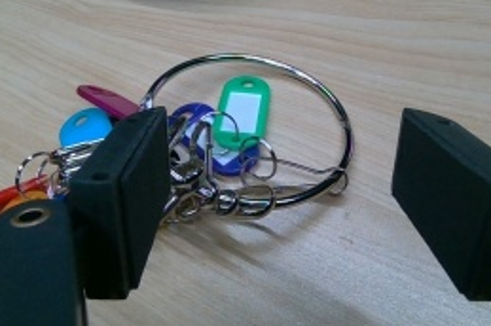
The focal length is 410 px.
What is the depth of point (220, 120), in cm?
16.9
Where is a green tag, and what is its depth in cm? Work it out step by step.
Pixel: (245, 90)
Opposite edges: (218, 109), (267, 116)
Size in the image = sqrt((267 - 218)**2 + (116 - 109)**2) = 49 px
Physical size ~ 2.1 cm
Depth = focal length * physical size / size in the image = 410 * 2.1 / 49 = 17.6 cm
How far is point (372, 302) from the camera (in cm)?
12.5
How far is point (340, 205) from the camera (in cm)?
14.8
